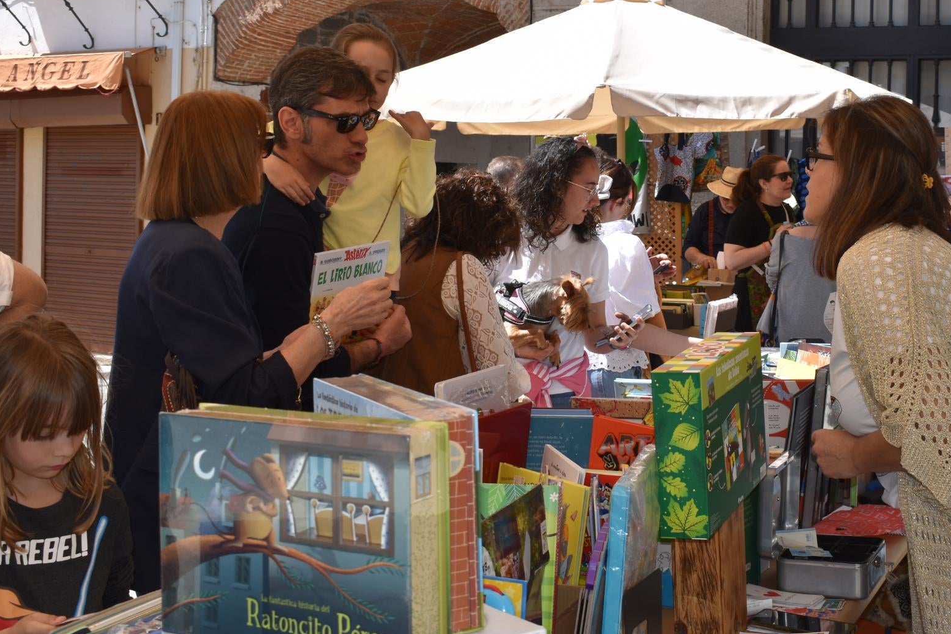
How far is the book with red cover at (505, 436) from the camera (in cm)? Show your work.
Edges: (496, 411), (496, 482)
Real span ≈ 12.4 cm
Span in the image = 482 - 411 = 71 px
Focal length ≈ 1140 px
Distance = focal length × real span / span in the image = 1140 × 12.4 / 71 = 199.1 cm
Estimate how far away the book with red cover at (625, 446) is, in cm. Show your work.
Edges: (590, 443), (653, 442)
Real span ≈ 12.6 cm
Span in the image = √((653 - 590)² + (443 - 442)²) = 63 px
Distance = focal length × real span / span in the image = 1140 × 12.6 / 63 = 228.0 cm
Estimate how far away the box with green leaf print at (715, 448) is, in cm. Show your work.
Edges: (705, 338), (714, 531)
Real span ≈ 32.4 cm
Span in the image = √((714 - 705)² + (531 - 338)²) = 193 px
Distance = focal length × real span / span in the image = 1140 × 32.4 / 193 = 191.4 cm
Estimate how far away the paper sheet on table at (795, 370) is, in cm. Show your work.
Edges: (776, 367), (815, 373)
Real span ≈ 11.4 cm
Span in the image = √((815 - 776)² + (373 - 367)²) = 39 px
Distance = focal length × real span / span in the image = 1140 × 11.4 / 39 = 333.2 cm
